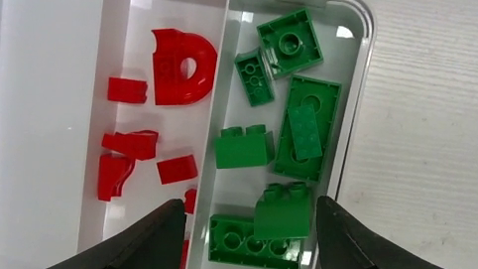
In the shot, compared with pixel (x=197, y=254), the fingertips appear higher.
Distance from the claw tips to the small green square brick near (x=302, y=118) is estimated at 10.0 cm.
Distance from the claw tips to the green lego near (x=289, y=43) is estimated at 12.8 cm.
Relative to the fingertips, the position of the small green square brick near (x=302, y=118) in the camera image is higher.
